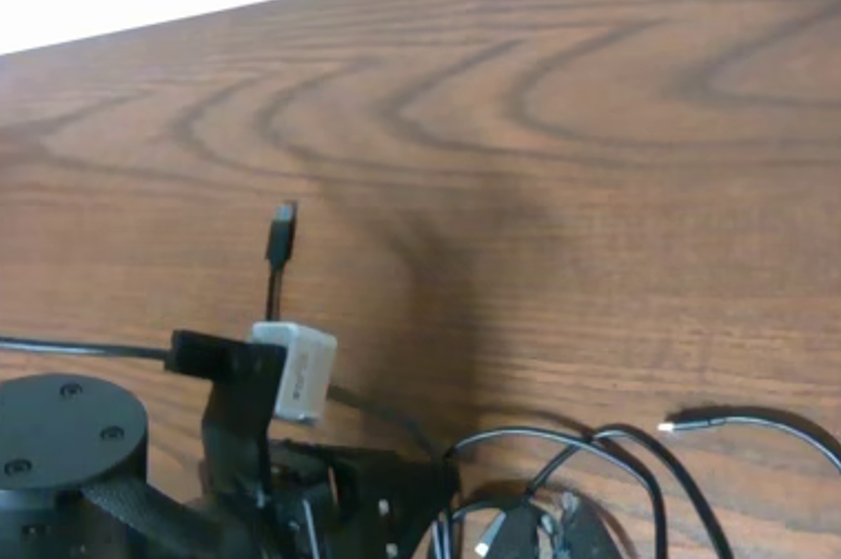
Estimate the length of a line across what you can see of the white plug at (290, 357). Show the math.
Physical span: about 4.0 cm
Endpoints: (278, 415), (297, 324)
Span in the image = sqrt((297 - 278)^2 + (415 - 324)^2) = 93 px
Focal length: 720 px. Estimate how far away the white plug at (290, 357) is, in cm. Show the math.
Distance from the camera = focal length * physical span / span in the image = 720 * 4.0 / 93 = 31.0 cm
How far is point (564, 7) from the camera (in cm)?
43.3
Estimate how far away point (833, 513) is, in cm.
32.4
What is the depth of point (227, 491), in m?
0.32
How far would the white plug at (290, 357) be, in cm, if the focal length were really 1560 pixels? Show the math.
Distance from the camera = focal length * physical span / span in the image = 1560 * 4.0 / 93 = 67.1 cm
